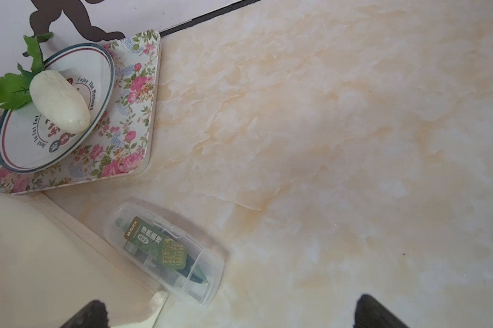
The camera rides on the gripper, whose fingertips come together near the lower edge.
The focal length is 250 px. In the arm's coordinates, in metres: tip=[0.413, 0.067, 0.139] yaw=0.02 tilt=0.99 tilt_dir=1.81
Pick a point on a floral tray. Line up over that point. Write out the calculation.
Floral tray: at (113, 153)
Where the gripper would land: (280, 314)
Gap right in the picture ~ -0.192 m
Gap up in the picture ~ 0.163 m
Picture right, in the arm's axes = (cos(yaw), sin(yaw)) = (cos(0.02), sin(0.02)) = (1.000, 0.020)
Picture up, in the arm's axes = (-sin(yaw), cos(yaw)) = (-0.020, 1.000)
Move = gap right * picture right + gap up * picture up = -0.192 * (1.000, 0.020) + 0.163 * (-0.020, 1.000) = (-0.195, 0.159) m
Target = tip + move = (0.413, 0.067) + (-0.195, 0.159) = (0.218, 0.226) m
Distance to move = sqrt((-0.195)**2 + 0.159**2) = 0.252 m
Lined up before the move (within 0.02 m)? 0.252 >= 0.02, so no
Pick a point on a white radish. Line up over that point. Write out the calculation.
White radish: at (60, 103)
Where the gripper would land: (280, 314)
Gap right in the picture ~ -0.241 m
Gap up in the picture ~ 0.209 m
Picture right, in the arm's axes = (cos(yaw), sin(yaw)) = (cos(0.02), sin(0.02)) = (1.000, 0.020)
Picture up, in the arm's axes = (-sin(yaw), cos(yaw)) = (-0.020, 1.000)
Move = gap right * picture right + gap up * picture up = -0.241 * (1.000, 0.020) + 0.209 * (-0.020, 1.000) = (-0.245, 0.204) m
Target = tip + move = (0.413, 0.067) + (-0.245, 0.204) = (0.168, 0.271) m
Distance to move = sqrt((-0.245)**2 + 0.204**2) = 0.319 m
Lined up before the move (within 0.02 m)? 0.319 >= 0.02, so no
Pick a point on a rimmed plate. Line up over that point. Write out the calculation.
Rimmed plate: at (32, 144)
Where the gripper would land: (280, 314)
Gap right in the picture ~ -0.330 m
Gap up in the picture ~ 0.195 m
Picture right, in the arm's axes = (cos(yaw), sin(yaw)) = (cos(0.02), sin(0.02)) = (1.000, 0.020)
Picture up, in the arm's axes = (-sin(yaw), cos(yaw)) = (-0.020, 1.000)
Move = gap right * picture right + gap up * picture up = -0.330 * (1.000, 0.020) + 0.195 * (-0.020, 1.000) = (-0.334, 0.188) m
Target = tip + move = (0.413, 0.067) + (-0.334, 0.188) = (0.079, 0.255) m
Distance to move = sqrt((-0.334)**2 + 0.188**2) = 0.383 m
Lined up before the move (within 0.02 m)? 0.383 >= 0.02, so no
